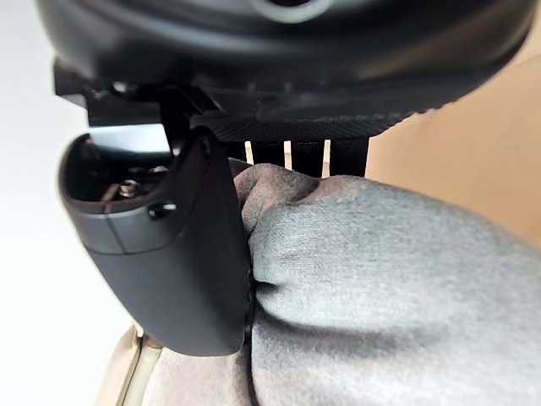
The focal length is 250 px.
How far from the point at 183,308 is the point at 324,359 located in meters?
0.039

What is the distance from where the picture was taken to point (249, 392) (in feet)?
0.251

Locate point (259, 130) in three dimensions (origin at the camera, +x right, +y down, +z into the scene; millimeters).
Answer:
(-5, -23, 79)

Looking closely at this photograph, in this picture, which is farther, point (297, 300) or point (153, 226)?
point (297, 300)

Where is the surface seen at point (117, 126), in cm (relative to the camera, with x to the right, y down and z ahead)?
(-3.1, -1.6, 5.0)

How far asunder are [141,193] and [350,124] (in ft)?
0.191

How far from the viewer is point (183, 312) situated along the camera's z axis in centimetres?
6.1

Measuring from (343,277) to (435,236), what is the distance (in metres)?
0.026

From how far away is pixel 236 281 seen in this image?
0.232 ft

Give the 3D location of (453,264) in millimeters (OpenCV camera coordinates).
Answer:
(45, 15, 65)

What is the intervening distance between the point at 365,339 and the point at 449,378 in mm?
21

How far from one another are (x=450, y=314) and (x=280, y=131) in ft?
0.219

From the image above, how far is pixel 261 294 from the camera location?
0.082m

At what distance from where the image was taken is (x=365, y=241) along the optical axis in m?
0.069

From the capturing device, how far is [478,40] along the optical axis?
0.046m

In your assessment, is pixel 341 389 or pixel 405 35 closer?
pixel 405 35

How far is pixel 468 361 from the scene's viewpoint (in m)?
0.062

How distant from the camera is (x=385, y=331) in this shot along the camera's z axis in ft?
0.217

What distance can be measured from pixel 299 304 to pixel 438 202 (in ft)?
0.156

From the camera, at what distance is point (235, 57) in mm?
45
